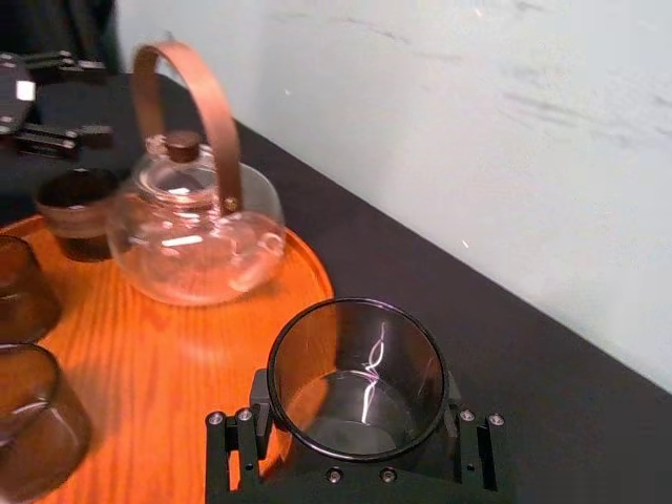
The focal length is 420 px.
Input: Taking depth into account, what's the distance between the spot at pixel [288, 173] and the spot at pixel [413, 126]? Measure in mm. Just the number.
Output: 186
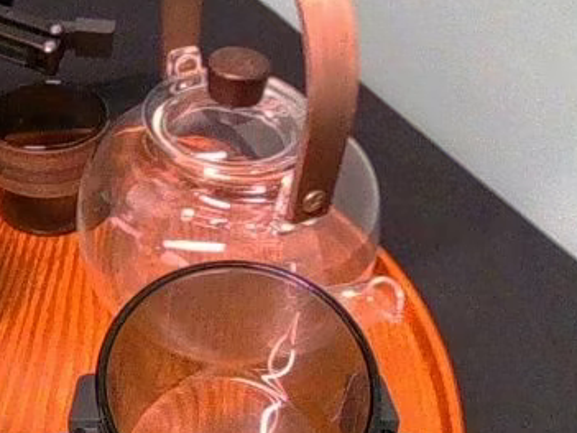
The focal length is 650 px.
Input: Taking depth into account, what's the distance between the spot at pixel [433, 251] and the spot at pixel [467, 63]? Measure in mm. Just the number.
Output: 133
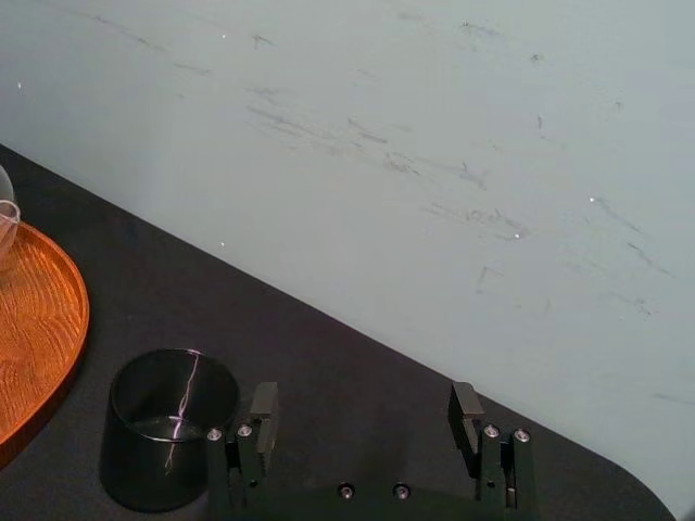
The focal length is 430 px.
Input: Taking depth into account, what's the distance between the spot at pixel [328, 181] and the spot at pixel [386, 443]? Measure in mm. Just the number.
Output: 227
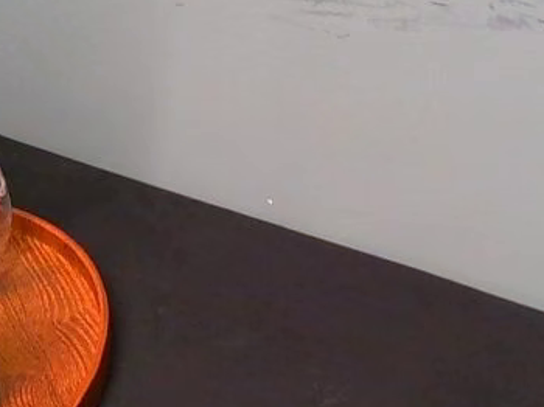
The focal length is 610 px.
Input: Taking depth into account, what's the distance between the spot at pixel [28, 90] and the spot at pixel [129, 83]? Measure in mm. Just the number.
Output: 118
